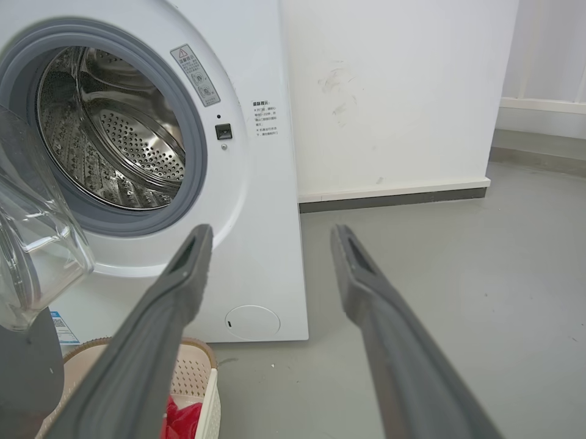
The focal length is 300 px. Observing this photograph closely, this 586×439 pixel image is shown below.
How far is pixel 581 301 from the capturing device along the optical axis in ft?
2.375

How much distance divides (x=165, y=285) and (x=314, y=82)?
970mm

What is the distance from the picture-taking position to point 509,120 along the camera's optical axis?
1522 millimetres

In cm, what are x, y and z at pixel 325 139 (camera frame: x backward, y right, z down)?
(-103.0, 10.6, -27.1)

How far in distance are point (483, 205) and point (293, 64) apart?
0.816 metres

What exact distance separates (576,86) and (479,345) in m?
1.395

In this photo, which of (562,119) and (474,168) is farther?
(562,119)

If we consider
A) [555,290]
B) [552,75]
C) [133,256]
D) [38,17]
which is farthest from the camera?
[552,75]

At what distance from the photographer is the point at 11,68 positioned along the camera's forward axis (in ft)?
1.254

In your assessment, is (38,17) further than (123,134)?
No

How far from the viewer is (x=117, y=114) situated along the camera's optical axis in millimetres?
781

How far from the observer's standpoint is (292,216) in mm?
489

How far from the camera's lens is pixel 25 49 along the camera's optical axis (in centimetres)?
37.2

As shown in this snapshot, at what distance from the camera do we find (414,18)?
866 millimetres

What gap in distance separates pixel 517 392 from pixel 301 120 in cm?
85.7

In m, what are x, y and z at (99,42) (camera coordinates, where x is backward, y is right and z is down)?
(-0.367, -0.254, -0.234)

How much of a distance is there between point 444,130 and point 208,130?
876 millimetres

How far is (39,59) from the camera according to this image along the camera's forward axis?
395 millimetres

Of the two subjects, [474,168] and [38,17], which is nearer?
[38,17]

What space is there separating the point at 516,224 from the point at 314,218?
2.119 ft

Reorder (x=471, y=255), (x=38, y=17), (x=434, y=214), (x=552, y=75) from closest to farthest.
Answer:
(x=38, y=17) < (x=471, y=255) < (x=434, y=214) < (x=552, y=75)

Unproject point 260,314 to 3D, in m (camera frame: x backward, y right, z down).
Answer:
(-0.609, -0.067, 0.192)

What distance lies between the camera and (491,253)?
2.926ft
